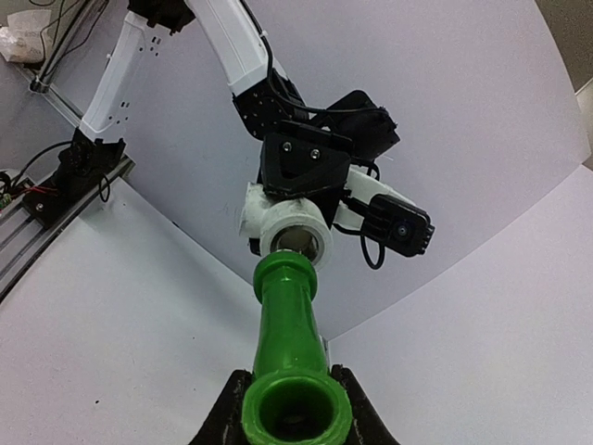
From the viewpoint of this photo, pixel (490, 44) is 505 mm away.
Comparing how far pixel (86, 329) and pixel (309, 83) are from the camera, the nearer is pixel (86, 329).
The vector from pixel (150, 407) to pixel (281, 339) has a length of 441 mm.
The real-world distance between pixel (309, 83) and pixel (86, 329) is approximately 570 mm.
